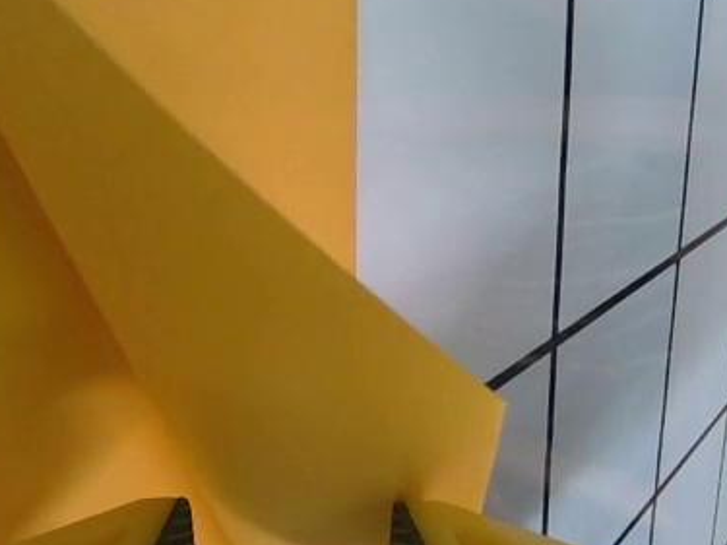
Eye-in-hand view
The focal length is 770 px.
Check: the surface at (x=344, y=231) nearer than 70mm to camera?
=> nope
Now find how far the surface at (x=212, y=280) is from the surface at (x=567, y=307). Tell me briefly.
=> Roughly 151mm in a straight line.
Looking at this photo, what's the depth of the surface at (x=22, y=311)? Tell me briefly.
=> Roughly 89mm.
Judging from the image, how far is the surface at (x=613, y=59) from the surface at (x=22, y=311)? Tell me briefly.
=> Approximately 177mm.
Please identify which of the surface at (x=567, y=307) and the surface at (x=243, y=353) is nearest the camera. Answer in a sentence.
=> The surface at (x=243, y=353) is in front.
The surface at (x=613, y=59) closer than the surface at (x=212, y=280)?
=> nope
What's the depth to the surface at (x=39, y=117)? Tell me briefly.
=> Roughly 78mm.
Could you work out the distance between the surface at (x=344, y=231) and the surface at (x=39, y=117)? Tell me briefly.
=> Roughly 63mm.
